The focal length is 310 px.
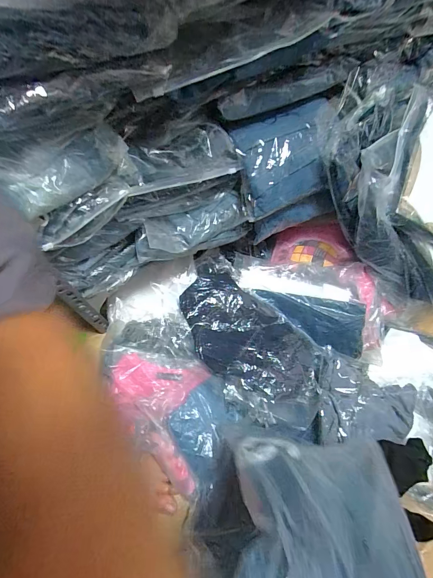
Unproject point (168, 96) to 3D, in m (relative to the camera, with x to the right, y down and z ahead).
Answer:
(-0.060, -0.239, 0.389)

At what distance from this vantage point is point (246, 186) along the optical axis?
507mm

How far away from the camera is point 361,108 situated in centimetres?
52.3

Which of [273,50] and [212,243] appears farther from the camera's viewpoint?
[212,243]

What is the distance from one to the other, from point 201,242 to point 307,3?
332 millimetres

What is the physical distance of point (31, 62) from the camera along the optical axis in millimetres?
290

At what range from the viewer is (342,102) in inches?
19.95

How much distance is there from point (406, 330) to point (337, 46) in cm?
50.6

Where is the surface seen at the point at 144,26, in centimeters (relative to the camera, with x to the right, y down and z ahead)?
(-7.5, -27.3, 32.7)

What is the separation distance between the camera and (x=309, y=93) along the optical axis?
19.75 inches

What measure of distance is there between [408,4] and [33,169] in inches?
21.86

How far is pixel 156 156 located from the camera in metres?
0.433

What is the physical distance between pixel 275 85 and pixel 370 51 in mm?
185

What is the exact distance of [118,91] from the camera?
14.15 inches

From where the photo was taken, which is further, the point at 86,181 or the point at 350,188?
the point at 350,188

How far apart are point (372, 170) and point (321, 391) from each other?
1.213 feet

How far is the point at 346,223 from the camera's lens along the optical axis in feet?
1.854

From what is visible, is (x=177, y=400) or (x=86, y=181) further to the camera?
(x=177, y=400)

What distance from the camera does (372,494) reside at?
0.382 m

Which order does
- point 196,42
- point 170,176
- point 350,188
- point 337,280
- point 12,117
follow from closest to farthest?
point 12,117, point 196,42, point 170,176, point 350,188, point 337,280

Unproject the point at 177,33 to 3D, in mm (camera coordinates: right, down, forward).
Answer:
(-41, -271, 334)

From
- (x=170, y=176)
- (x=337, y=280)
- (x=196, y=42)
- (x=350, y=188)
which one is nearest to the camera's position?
(x=196, y=42)

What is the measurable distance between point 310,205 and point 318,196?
0.075 ft
